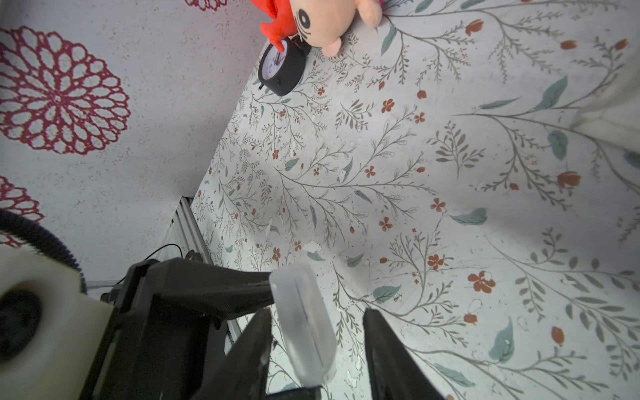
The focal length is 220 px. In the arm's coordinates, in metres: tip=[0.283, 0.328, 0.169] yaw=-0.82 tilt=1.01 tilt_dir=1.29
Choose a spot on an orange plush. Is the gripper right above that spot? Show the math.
Orange plush: at (283, 28)
Where the gripper would land: (335, 320)
Offset right in the image ≈ -0.145 m
Offset up in the image ≈ 0.386 m
Image right, in the arm's axes = (cos(yaw), sin(yaw)) = (cos(-0.82), sin(-0.82)) = (0.682, -0.731)
Image up, in the arm's axes = (-sin(yaw), cos(yaw)) = (0.731, 0.682)
Move = offset right · image right + offset up · image up = -0.145 · (0.682, -0.731) + 0.386 · (0.731, 0.682) = (0.183, 0.369) m
New position = tip + move = (0.283, 0.328) + (0.183, 0.369) = (0.466, 0.697) m
Length of the move = √(0.183² + 0.369²) = 0.412 m
Lined up (within 0.02 m)? 0.412 ≥ 0.02, so no
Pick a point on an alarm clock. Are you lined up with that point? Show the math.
Alarm clock: at (281, 68)
Where the gripper would land: (335, 320)
Offset right in the image ≈ -0.166 m
Offset up in the image ≈ 0.333 m
Image right, in the arm's axes = (cos(yaw), sin(yaw)) = (cos(-0.82), sin(-0.82)) = (0.682, -0.731)
Image up, in the arm's axes = (-sin(yaw), cos(yaw)) = (0.731, 0.682)
Move = offset right · image right + offset up · image up = -0.166 · (0.682, -0.731) + 0.333 · (0.731, 0.682) = (0.130, 0.348) m
New position = tip + move = (0.283, 0.328) + (0.130, 0.348) = (0.413, 0.676) m
Length of the move = √(0.130² + 0.348²) = 0.371 m
Lined up (within 0.02 m)? 0.371 ≥ 0.02, so no
